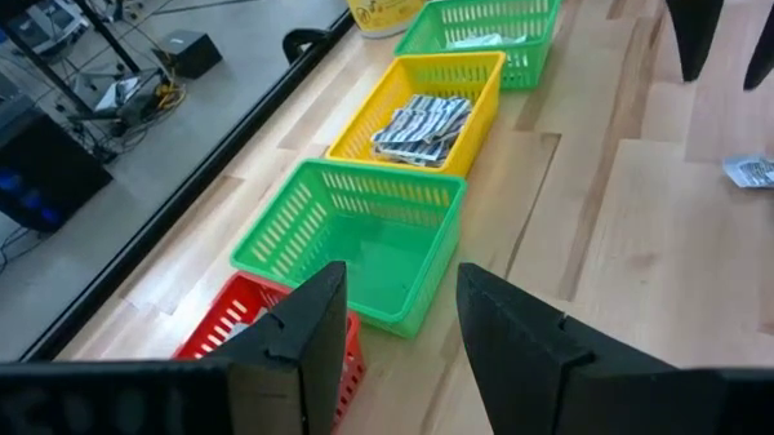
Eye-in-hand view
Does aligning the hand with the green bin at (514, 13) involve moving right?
Yes.
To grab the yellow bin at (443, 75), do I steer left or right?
Right!
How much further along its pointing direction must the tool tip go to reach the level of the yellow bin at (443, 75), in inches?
Close to 13 inches.
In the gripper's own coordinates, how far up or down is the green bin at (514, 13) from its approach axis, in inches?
Go 4 inches up.
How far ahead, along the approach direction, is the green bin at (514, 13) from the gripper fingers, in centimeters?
Close to 40 centimeters.
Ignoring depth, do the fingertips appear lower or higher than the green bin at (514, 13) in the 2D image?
In the 2D image, the fingertips appear lower than the green bin at (514, 13).
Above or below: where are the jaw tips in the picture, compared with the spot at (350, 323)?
In the picture, the jaw tips are above the spot at (350, 323).
